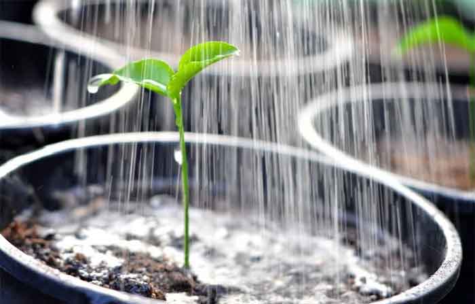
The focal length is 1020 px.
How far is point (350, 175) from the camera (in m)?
0.412
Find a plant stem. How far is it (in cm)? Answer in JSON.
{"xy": [184, 174], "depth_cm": 35.4}
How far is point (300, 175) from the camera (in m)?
0.425
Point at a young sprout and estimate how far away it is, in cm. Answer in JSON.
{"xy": [173, 90], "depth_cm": 34.6}
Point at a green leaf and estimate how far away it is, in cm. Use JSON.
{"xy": [138, 75], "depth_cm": 35.2}
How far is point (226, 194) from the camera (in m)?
0.456
